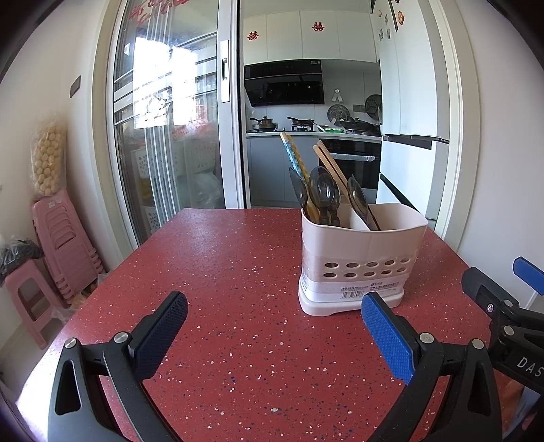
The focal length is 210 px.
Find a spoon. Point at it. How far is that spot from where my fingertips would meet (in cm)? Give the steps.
Where the fingertips would meet: pixel (274, 286), depth ~ 13.1 cm
Spoon: pixel (320, 183), depth ~ 25.9 cm
Ahead = object depth - fingertip depth = 25.9 - 13.1 = 12.8 cm
Right of the fingertips ~ 5.8 cm
Down from the fingertips ~ -9.7 cm
Straight-line distance = sqrt(ahead**2 + right**2 + down**2) = sqrt(12.8**2 + 5.8**2 + (-9.7)**2) = 17.1 cm
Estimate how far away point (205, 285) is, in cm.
32.3
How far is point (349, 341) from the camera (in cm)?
21.8
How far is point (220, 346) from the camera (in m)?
0.22
